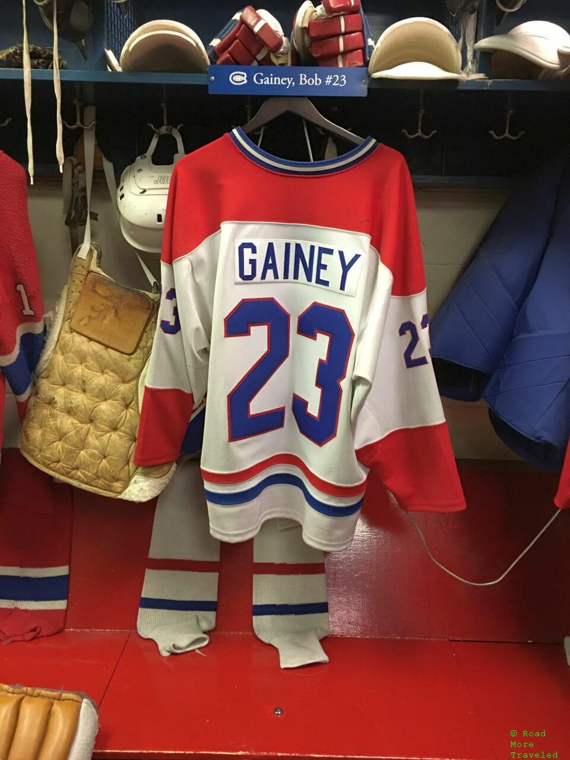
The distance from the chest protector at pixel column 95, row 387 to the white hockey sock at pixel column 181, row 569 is 0.4 m.
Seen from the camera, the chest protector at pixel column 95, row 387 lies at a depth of 1.4 m.
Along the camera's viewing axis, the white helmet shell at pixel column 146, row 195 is 1.4 m out.
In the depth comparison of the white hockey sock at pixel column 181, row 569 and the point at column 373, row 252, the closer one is the point at column 373, row 252.
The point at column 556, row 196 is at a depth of 1.4 m.
